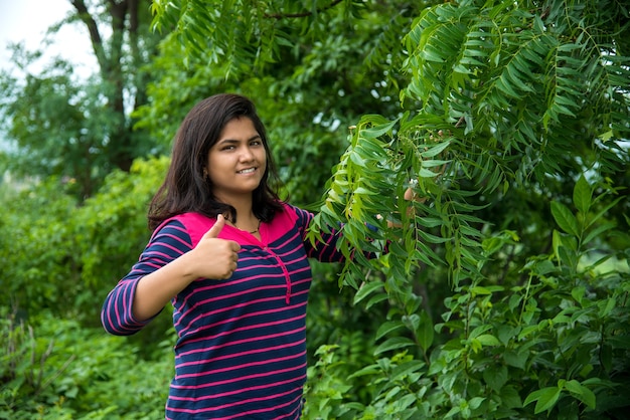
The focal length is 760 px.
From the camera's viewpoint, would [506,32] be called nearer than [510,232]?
Yes

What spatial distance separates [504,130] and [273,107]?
2.66 m

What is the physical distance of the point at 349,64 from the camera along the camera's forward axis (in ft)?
13.3

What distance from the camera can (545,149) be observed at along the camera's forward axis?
1.98 meters

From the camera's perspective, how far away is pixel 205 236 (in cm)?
189

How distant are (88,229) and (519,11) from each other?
16.3 feet

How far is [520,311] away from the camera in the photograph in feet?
9.18

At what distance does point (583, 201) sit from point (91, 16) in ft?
38.7

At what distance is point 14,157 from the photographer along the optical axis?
13.0 metres

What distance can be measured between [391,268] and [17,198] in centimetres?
726

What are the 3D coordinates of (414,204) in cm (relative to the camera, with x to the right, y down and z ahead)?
(23, -1, 174)

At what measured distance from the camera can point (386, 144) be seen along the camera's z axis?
5.58ft

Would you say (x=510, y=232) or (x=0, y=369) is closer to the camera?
(x=510, y=232)

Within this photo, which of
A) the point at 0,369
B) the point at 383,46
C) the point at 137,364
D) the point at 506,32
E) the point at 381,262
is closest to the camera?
the point at 506,32

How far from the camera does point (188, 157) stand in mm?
2215

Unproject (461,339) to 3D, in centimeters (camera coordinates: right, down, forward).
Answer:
(50, 44, 261)

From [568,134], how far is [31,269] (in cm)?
451

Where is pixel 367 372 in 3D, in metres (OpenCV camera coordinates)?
(0.19, 0.58, 2.72)

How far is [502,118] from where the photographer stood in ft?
6.43

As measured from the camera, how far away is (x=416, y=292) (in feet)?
14.9

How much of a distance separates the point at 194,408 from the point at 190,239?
1.50 feet

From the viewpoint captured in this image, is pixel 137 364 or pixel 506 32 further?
pixel 137 364

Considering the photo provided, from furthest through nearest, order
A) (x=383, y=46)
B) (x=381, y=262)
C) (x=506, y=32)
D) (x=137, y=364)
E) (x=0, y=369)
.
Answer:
(x=137, y=364), (x=0, y=369), (x=383, y=46), (x=381, y=262), (x=506, y=32)
